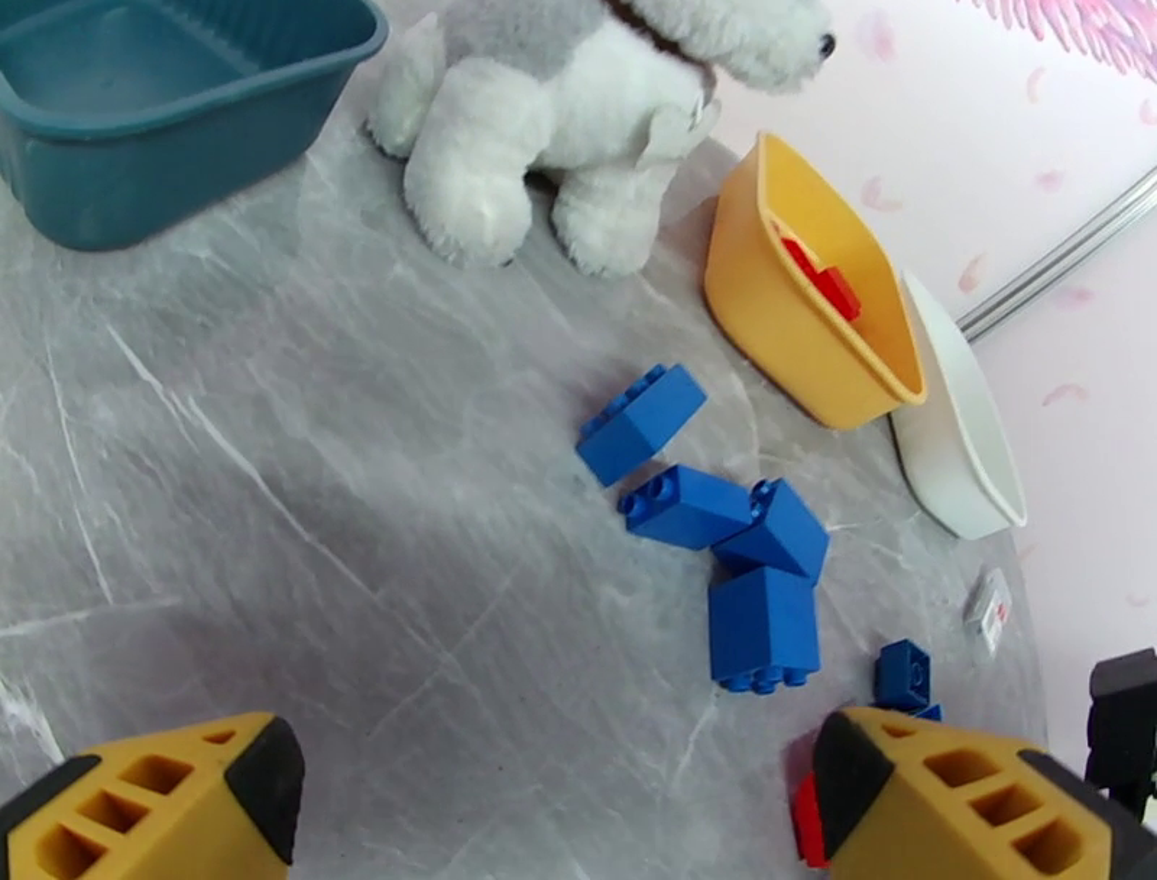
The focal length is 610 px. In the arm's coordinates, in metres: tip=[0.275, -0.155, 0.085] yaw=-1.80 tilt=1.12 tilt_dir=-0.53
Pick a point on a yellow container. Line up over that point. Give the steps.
Yellow container: pixel (849, 374)
Spot straight below the gripper: (411, 761)
Offset right in the image ≈ 0.204 m
Offset up in the image ≈ 0.193 m
Image right, in the arm's axes = (cos(yaw), sin(yaw)) = (cos(-1.80), sin(-1.80)) = (-0.227, -0.974)
Image up, in the arm's axes = (-sin(yaw), cos(yaw)) = (0.974, -0.227)
Move = offset right · image right + offset up · image up = 0.204 · (-0.227, -0.974) + 0.193 · (0.974, -0.227) = (0.142, -0.243) m
Target = tip + move = (0.275, -0.155) + (0.142, -0.243) = (0.417, -0.398) m
Distance to move = √(0.142² + (-0.243)²) = 0.281 m
Lined up before the move (within 0.02 m)? 0.281 ≥ 0.02, so no
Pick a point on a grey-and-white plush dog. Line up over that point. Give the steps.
Grey-and-white plush dog: pixel (592, 93)
Spot straight below the gripper: (411, 761)
Offset right in the image ≈ 0.003 m
Offset up in the image ≈ 0.210 m
Image right, in the arm's axes = (cos(yaw), sin(yaw)) = (cos(-1.80), sin(-1.80)) = (-0.227, -0.974)
Image up, in the arm's axes = (-sin(yaw), cos(yaw)) = (0.974, -0.227)
Move = offset right · image right + offset up · image up = 0.003 · (-0.227, -0.974) + 0.210 · (0.974, -0.227) = (0.204, -0.051) m
Target = tip + move = (0.275, -0.155) + (0.204, -0.051) = (0.479, -0.206) m
Distance to move = √(0.204² + (-0.051)²) = 0.210 m
Lined up before the move (within 0.02 m)? 0.210 ≥ 0.02, so no
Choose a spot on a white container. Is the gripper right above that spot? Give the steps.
White container: pixel (958, 462)
Spot straight below the gripper: (411, 761)
Offset right in the image ≈ 0.349 m
Offset up in the image ≈ 0.181 m
Image right, in the arm's axes = (cos(yaw), sin(yaw)) = (cos(-1.80), sin(-1.80)) = (-0.227, -0.974)
Image up, in the arm's axes = (-sin(yaw), cos(yaw)) = (0.974, -0.227)
Move = offset right · image right + offset up · image up = 0.349 · (-0.227, -0.974) + 0.181 · (0.974, -0.227) = (0.097, -0.381) m
Target = tip + move = (0.275, -0.155) + (0.097, -0.381) = (0.372, -0.536) m
Distance to move = √(0.097² + (-0.381)²) = 0.393 m
Lined up (within 0.02 m)? 0.393 ≥ 0.02, so no
